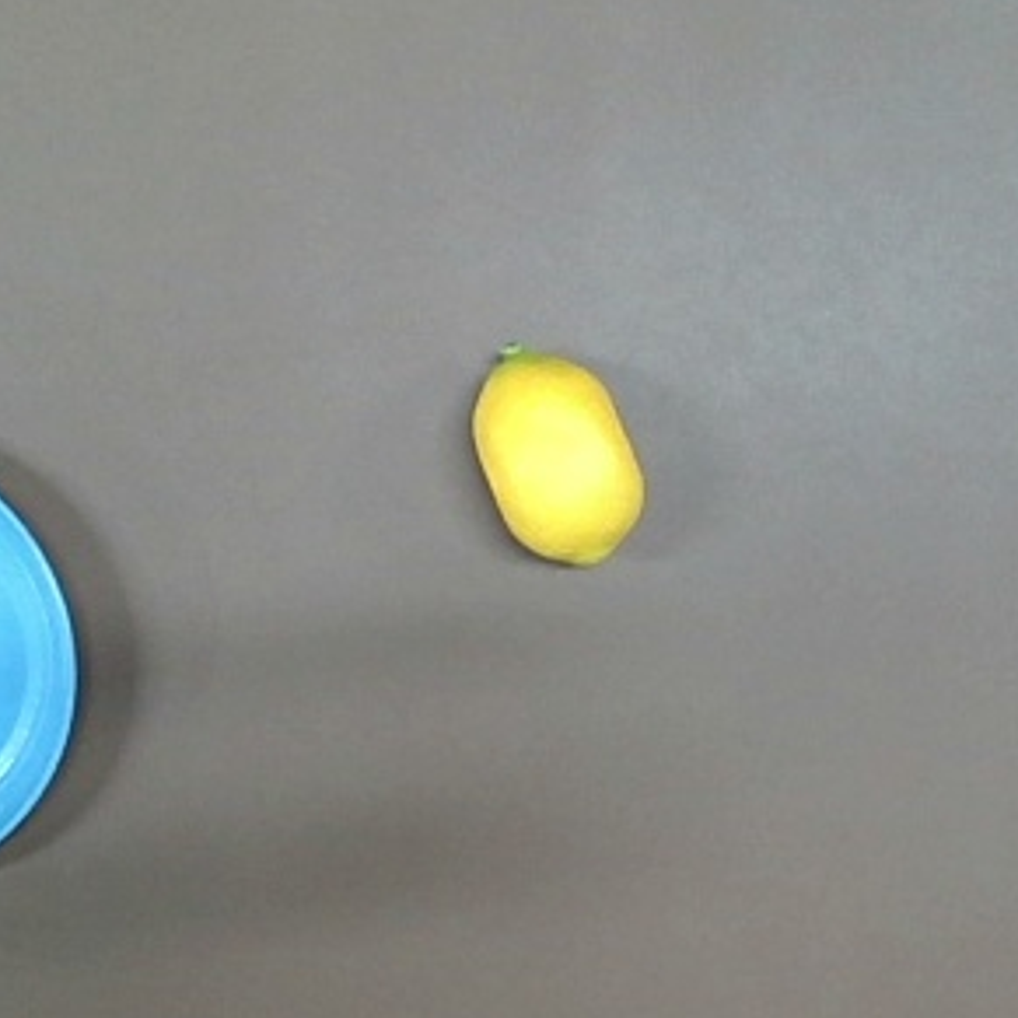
The length of the lemon is about 9.8 cm.
Width-wise, the lemon comes in at 5.7 cm.
